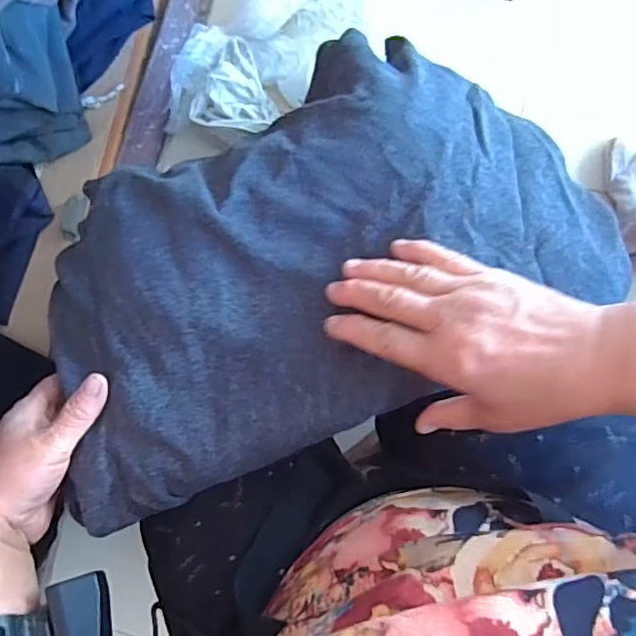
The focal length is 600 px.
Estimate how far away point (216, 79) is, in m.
0.815
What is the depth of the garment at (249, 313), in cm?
40.0
